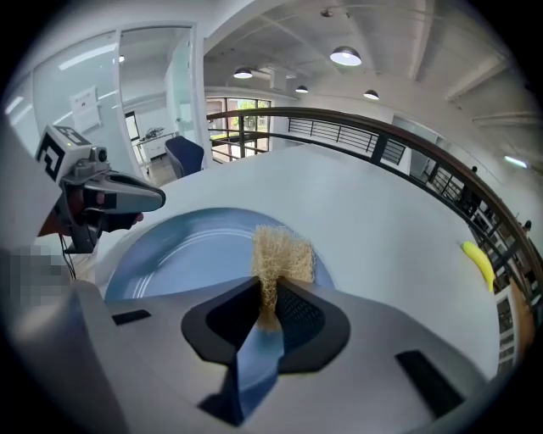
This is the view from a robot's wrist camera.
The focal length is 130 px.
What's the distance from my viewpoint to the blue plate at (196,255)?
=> 15.2 centimeters
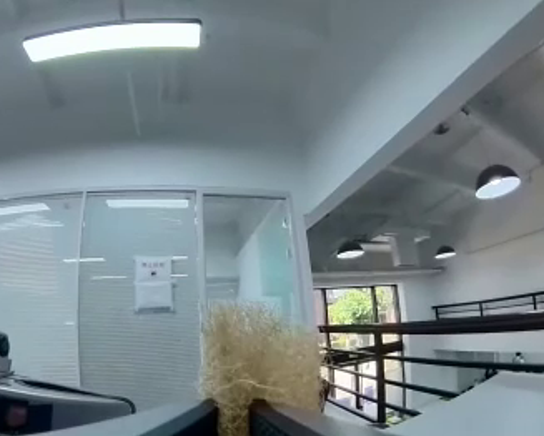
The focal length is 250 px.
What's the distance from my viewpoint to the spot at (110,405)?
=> 11.8 centimeters
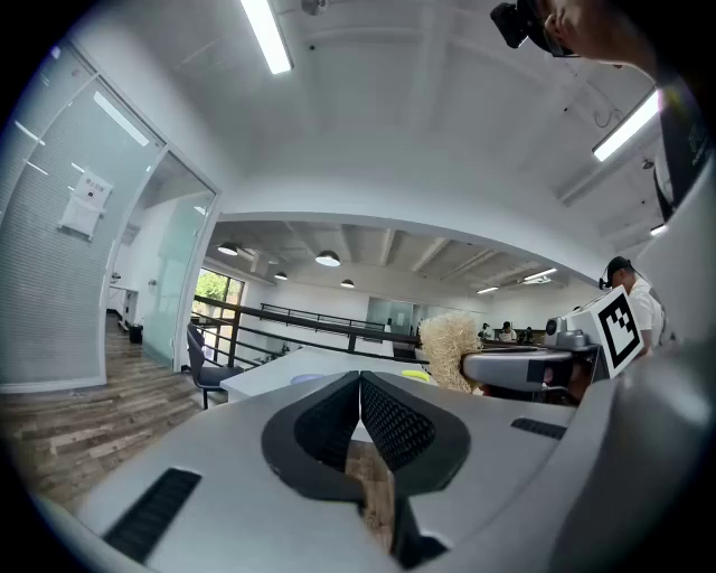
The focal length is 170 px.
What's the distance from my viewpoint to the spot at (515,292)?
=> 480.5 centimeters
